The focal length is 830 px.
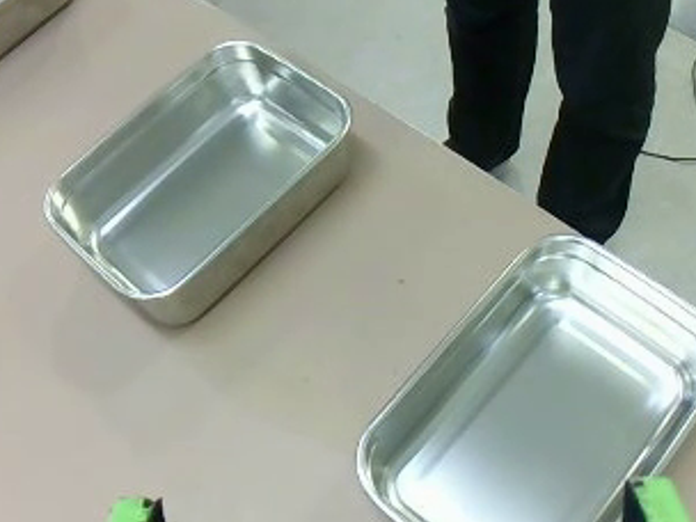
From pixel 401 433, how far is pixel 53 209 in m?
0.261

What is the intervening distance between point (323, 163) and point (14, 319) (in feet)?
0.770

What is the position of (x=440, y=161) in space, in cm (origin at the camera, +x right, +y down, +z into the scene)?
(6.2, -6.7, 54.9)

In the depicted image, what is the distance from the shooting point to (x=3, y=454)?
48.1cm

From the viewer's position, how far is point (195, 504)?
45.2cm

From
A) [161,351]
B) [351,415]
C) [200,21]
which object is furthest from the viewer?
[200,21]

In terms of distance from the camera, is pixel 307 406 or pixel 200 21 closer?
pixel 307 406

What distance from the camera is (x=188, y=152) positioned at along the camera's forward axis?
1.886 ft

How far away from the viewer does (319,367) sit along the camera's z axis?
0.486 metres

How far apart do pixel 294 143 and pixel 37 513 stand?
297 millimetres

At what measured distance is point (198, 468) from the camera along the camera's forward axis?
18.22 inches

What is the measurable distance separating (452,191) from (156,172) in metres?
0.205

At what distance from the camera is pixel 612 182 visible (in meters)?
1.274

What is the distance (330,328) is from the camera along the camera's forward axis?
498mm

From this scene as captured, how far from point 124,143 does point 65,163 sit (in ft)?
0.279

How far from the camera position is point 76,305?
0.530 meters

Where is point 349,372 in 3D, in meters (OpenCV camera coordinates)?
(0.001, 0.065, 0.482)

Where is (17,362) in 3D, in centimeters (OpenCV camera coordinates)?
(-21.8, 6.6, 51.3)

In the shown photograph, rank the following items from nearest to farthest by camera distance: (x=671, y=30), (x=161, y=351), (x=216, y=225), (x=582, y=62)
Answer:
(x=161, y=351) → (x=216, y=225) → (x=582, y=62) → (x=671, y=30)

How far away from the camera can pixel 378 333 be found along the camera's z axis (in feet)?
1.616

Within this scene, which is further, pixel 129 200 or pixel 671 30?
pixel 671 30

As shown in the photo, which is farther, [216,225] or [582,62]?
[582,62]

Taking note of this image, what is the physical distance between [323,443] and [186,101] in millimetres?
252
